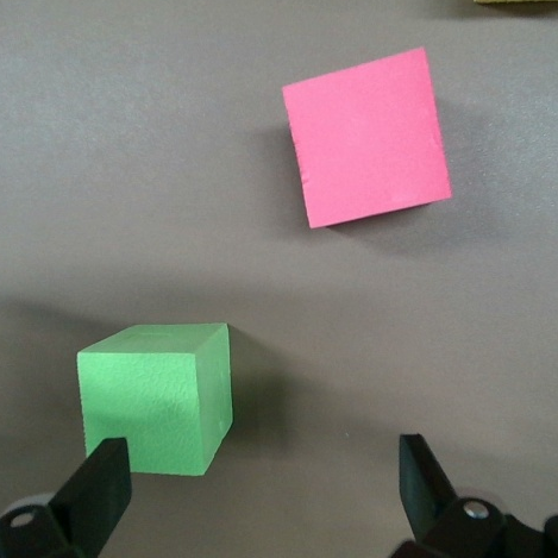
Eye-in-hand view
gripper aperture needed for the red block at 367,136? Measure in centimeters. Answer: 5.7 centimeters
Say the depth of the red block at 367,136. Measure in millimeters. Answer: 183 millimeters
